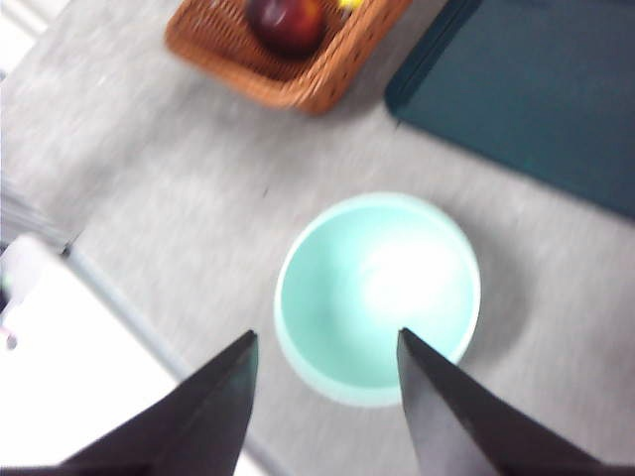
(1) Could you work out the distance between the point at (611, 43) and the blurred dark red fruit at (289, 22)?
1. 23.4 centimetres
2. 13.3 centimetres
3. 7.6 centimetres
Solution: 1
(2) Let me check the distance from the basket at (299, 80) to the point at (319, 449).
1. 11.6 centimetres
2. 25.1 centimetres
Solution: 2
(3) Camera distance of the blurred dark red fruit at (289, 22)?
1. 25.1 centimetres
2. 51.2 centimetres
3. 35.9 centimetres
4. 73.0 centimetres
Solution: 3
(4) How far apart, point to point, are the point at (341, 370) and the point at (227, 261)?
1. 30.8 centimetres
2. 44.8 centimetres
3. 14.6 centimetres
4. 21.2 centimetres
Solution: 3
